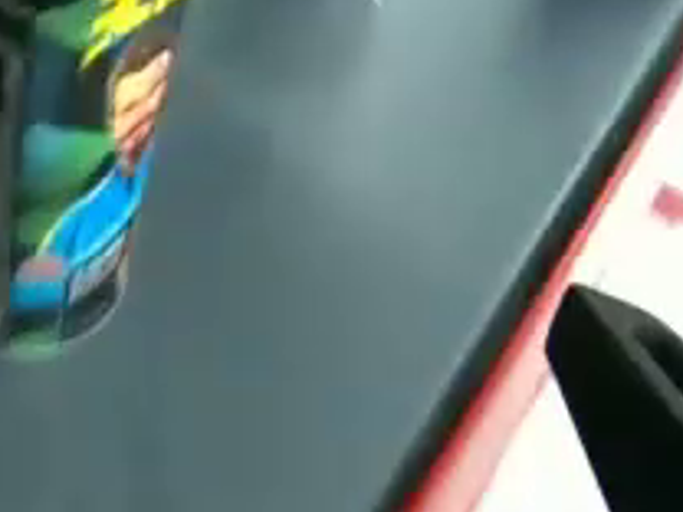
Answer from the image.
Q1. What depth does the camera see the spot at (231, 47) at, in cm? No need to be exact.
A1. 43

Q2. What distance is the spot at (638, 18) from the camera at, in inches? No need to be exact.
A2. 20

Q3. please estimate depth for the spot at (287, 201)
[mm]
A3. 382

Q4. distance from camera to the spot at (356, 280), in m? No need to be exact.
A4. 0.37

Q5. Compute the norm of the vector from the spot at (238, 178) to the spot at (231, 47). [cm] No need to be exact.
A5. 7

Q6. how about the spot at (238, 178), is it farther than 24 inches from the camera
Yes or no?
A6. no

